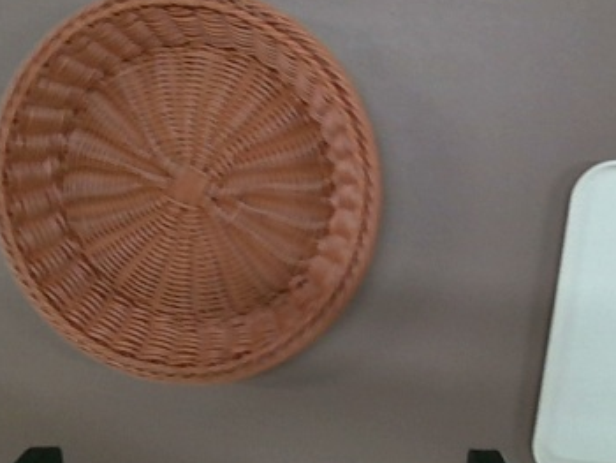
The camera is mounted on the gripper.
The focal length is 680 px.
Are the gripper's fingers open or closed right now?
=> Open
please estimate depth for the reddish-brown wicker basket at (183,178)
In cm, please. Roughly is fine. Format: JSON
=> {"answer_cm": 54}
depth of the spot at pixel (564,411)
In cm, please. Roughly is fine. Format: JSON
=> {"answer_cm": 55}
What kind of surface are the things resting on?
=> They are resting on a plain, smooth grey surface.
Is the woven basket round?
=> Yes, the woven basket is round.
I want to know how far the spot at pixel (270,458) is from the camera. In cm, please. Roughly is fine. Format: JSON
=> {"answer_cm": 58}
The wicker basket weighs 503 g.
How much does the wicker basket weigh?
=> 503 g
